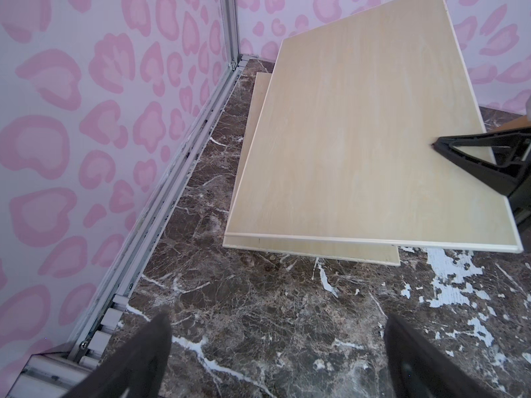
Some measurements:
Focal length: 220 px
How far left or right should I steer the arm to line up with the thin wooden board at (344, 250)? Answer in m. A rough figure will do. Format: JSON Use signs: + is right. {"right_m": 0.11}
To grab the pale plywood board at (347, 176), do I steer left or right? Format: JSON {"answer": "right"}
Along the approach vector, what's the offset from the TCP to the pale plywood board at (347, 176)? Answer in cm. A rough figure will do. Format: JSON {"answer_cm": 19}
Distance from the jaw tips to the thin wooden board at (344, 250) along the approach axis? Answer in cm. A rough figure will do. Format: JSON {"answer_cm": 24}
